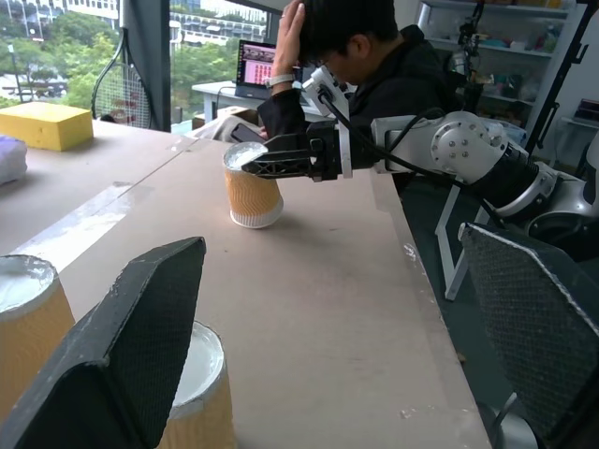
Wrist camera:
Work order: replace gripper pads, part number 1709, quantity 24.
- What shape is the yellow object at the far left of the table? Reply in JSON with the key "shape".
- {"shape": "rectangular block"}
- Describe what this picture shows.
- A robot arm's gripper is at a cup on a table by a window, with more cups in the foreground and a person with a hand on their head behind the arm.
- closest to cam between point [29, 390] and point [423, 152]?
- Point [29, 390].
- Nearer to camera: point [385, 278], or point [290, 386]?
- Point [290, 386].
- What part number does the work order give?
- Part number 1709
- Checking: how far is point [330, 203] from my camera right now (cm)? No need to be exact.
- 55 cm.
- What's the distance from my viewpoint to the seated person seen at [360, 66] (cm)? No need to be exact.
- 84 cm.
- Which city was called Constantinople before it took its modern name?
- Istanbul was formerly called Constantinople.
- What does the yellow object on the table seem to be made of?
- Foam or sponge
